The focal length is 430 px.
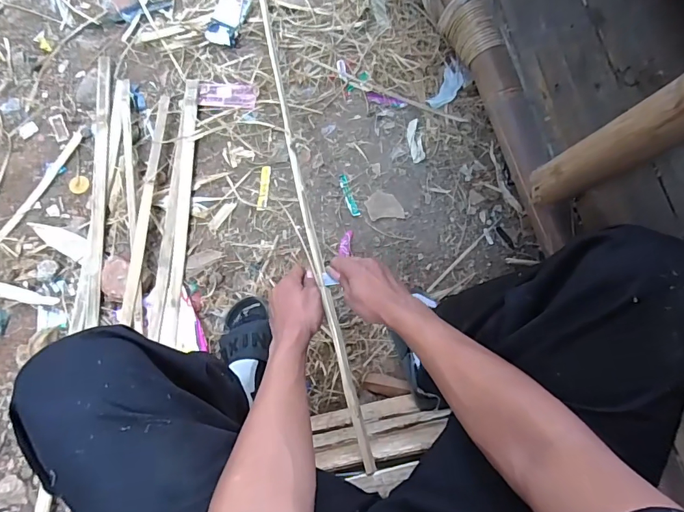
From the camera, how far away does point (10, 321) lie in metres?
0.806

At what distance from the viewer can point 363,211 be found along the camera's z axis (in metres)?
0.880

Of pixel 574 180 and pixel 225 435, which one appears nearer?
pixel 225 435

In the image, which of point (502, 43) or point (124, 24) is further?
point (124, 24)

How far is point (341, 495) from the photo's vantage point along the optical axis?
0.442 meters

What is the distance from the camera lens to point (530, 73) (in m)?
0.647

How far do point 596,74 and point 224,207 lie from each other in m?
0.675

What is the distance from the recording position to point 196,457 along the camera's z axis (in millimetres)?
347

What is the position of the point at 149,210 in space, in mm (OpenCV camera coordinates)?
(-364, -87, 816)

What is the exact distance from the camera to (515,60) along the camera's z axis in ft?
2.138

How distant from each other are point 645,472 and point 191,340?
705 mm

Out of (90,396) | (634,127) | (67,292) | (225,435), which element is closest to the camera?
(90,396)

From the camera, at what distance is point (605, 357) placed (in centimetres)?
34.1

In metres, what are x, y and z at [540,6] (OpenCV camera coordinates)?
(0.303, -0.380, 0.658)

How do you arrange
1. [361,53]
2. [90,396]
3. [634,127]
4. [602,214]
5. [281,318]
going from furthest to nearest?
1. [361,53]
2. [602,214]
3. [281,318]
4. [634,127]
5. [90,396]

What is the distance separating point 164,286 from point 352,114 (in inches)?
20.15

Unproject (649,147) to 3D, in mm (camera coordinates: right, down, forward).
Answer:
(307, -109, 432)

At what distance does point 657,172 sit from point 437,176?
1.235ft

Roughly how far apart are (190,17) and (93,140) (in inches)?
12.75

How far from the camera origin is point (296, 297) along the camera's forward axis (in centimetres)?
54.3

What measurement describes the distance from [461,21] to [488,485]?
63.6cm

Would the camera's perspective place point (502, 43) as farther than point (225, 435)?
Yes

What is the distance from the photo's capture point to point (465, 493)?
1.280ft
